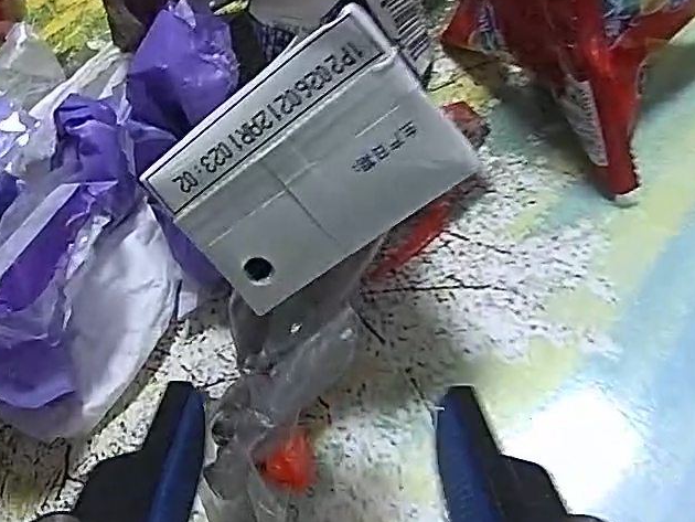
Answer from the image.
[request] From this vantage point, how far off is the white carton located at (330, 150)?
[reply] 11.8 cm
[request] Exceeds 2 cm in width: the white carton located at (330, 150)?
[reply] Yes
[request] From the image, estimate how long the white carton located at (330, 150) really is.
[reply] 5.1 cm
